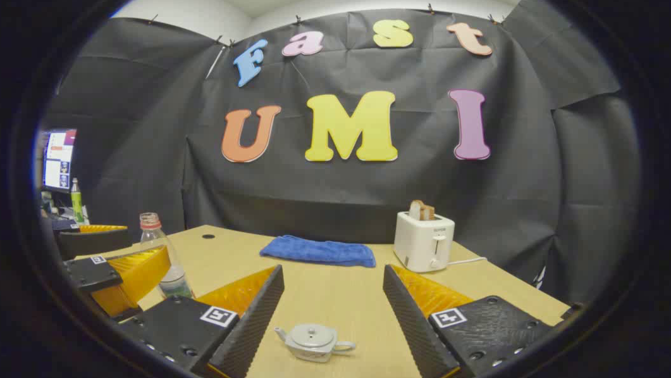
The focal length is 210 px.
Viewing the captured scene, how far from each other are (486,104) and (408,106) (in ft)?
1.089

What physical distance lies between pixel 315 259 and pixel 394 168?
1.461ft

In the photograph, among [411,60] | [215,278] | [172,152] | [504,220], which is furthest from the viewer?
[172,152]

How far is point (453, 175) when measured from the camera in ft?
2.106

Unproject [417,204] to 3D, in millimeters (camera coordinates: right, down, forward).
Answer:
(256, 56, 591)

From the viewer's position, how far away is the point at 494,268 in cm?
42.4

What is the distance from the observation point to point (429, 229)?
46.9cm

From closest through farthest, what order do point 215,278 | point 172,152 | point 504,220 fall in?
point 215,278
point 504,220
point 172,152

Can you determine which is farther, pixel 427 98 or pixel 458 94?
pixel 427 98

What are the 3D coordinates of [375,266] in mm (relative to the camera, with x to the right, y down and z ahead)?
(120, 266, 558)

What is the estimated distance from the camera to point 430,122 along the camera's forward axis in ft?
2.143

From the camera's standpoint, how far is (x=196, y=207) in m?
0.927

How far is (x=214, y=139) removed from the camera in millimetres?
908

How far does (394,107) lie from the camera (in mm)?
700

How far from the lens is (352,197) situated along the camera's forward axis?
751mm

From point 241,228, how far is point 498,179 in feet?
3.701

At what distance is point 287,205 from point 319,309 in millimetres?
531

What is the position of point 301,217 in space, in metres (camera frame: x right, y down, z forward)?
(-0.135, 0.131, 0.796)

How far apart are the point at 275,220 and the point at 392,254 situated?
49.5 cm

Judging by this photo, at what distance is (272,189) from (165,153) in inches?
27.94

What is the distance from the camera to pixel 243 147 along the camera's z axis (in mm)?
870

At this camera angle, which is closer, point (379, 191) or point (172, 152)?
point (379, 191)

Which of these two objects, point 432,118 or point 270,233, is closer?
point 432,118
